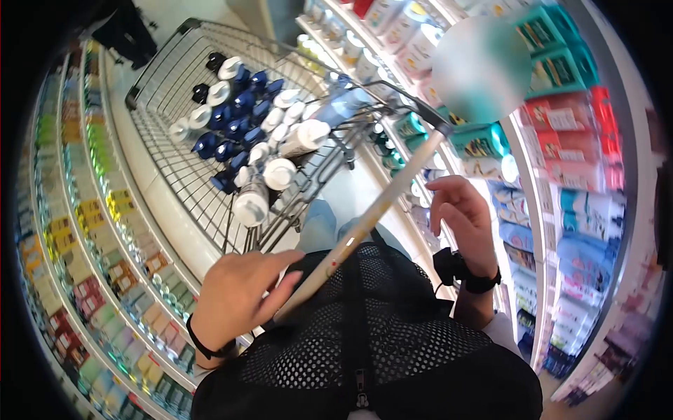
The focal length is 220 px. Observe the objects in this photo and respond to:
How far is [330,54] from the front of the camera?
781mm

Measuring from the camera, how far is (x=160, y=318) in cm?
75.2

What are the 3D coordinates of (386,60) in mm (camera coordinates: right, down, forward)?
(126, -469, 520)

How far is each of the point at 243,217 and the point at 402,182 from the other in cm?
29.8

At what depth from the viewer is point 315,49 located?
2.672 ft

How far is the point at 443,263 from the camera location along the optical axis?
275mm

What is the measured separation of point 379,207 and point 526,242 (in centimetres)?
63.9

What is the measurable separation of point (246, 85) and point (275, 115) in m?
0.163

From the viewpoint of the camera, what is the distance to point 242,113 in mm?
549

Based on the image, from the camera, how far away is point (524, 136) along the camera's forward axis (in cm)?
29.6

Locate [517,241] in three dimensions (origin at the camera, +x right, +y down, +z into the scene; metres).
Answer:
(0.641, 0.098, 0.604)

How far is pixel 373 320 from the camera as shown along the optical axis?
0.763 feet

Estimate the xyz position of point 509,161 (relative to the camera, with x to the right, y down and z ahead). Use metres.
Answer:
(0.426, -0.140, 0.424)

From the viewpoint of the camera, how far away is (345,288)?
0.333m

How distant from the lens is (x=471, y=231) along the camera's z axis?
191 mm

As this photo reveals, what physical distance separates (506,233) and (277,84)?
3.124 feet

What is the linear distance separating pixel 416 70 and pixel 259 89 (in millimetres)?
488

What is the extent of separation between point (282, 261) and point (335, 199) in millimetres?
1356
